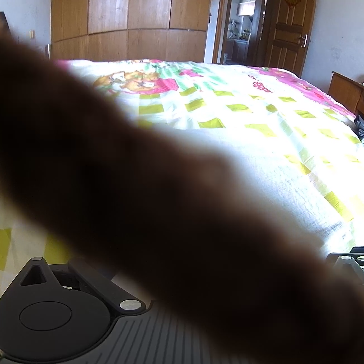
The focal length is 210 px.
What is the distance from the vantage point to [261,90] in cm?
65.0

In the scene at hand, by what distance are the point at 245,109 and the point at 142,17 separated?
76.76 inches

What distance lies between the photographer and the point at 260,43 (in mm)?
2666

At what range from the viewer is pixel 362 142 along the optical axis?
0.445m

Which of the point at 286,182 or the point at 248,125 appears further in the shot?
the point at 248,125

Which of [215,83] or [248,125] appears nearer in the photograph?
[248,125]

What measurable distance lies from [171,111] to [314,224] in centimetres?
35.6

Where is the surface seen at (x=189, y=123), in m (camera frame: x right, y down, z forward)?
(0.013, -0.107, 0.375)

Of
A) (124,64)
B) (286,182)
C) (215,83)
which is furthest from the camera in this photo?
(124,64)

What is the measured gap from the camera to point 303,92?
30.16 inches

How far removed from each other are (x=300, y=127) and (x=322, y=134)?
0.190 ft

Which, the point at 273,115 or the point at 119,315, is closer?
the point at 119,315

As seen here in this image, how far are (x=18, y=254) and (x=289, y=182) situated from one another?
13.00 inches

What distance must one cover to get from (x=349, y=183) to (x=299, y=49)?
2.603 meters

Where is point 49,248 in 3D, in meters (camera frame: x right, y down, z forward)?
(-0.136, 0.065, 0.175)

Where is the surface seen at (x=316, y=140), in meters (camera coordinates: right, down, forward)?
(0.302, -0.098, 0.396)

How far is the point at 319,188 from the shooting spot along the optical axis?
10.58 inches

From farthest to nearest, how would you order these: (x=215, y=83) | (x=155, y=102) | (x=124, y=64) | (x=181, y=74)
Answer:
(x=124, y=64) > (x=181, y=74) > (x=215, y=83) > (x=155, y=102)

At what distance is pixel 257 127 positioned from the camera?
403mm

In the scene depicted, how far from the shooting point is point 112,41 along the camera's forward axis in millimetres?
1707

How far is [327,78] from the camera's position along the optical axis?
1.715m

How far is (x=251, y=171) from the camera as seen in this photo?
24.6 centimetres

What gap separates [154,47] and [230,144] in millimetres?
2114
